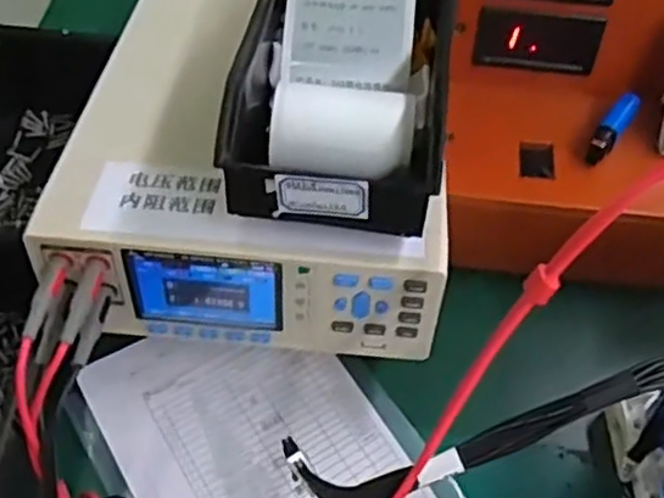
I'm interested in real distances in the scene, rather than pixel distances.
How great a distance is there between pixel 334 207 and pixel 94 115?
0.178 metres

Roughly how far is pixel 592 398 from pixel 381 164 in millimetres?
148

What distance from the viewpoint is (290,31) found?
41.9cm

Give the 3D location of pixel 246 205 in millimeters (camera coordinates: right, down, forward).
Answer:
(-40, -21, 366)

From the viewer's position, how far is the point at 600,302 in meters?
0.499

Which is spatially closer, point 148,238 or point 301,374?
point 148,238

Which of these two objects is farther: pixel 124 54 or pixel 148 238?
pixel 124 54

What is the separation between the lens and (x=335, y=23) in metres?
0.420

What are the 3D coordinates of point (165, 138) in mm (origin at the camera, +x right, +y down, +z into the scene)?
(-95, -63, 437)

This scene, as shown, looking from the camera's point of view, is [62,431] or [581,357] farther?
[581,357]

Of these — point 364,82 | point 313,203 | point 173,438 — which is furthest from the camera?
point 173,438

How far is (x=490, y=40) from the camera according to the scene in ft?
1.645

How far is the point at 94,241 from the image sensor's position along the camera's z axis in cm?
38.9

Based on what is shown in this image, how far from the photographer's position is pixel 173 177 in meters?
0.416

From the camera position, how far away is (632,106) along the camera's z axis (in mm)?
482

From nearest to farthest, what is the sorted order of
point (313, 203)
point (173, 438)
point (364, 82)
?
point (313, 203), point (364, 82), point (173, 438)

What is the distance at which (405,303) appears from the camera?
1.311 ft

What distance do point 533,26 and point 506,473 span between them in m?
0.280

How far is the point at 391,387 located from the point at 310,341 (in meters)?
0.077

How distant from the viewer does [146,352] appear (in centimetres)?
48.1

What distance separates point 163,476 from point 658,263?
32.8cm

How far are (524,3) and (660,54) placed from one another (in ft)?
0.298

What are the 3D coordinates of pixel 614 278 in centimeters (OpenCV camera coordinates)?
(18.2, 1.9, 49.2)
